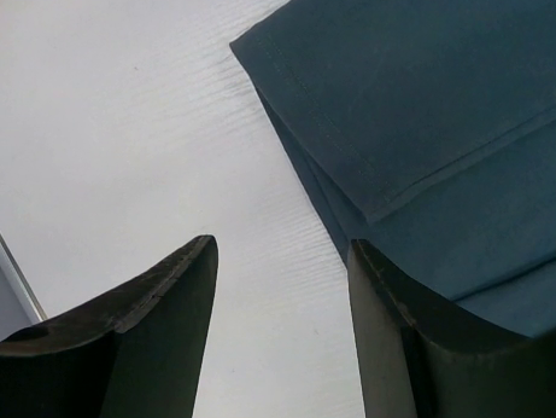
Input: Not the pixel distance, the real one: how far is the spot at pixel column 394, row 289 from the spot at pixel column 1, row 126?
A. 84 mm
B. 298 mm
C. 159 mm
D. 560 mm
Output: B
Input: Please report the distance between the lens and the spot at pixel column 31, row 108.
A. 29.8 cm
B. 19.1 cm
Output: A
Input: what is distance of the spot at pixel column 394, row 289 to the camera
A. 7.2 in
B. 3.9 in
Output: B
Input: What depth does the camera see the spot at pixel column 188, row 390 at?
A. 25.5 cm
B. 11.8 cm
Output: B
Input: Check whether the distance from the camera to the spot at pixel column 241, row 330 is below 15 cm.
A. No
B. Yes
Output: A
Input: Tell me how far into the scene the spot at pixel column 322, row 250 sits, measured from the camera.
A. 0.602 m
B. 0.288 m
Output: B
